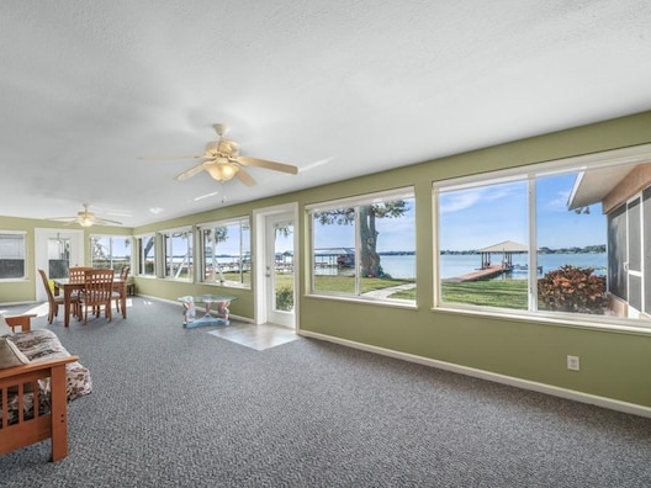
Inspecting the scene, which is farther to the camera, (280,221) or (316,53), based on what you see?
(280,221)

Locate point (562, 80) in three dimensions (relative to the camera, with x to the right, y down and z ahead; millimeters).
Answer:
(1400, -971, 2015)

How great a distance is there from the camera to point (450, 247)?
3520mm

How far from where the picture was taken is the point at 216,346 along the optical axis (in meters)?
4.01

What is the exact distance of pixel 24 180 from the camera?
3.76 m

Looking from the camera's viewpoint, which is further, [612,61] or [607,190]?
[607,190]

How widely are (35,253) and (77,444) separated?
8.05m

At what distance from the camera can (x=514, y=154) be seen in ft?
9.92

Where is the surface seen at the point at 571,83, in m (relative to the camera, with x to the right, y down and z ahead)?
(1.47, -0.97, 2.05)

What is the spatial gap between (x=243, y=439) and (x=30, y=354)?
1927mm

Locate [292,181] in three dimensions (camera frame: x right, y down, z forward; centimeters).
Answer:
(-46, -84, 422)

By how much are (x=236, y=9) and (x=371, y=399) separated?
9.03ft

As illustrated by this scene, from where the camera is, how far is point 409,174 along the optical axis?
367 cm

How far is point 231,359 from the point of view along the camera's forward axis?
3.53m

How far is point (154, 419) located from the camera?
7.23 ft

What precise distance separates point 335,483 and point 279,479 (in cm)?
31

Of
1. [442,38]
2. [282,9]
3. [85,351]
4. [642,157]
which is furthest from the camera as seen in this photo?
[85,351]

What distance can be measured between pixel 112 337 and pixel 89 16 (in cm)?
446

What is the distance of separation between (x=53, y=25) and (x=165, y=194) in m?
3.71

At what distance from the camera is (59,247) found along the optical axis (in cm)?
788

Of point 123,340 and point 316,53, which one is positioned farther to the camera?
point 123,340

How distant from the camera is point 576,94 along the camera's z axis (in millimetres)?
2193

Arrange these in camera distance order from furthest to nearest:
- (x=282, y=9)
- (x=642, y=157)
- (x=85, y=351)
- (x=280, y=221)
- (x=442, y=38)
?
(x=280, y=221) > (x=85, y=351) > (x=642, y=157) > (x=442, y=38) > (x=282, y=9)
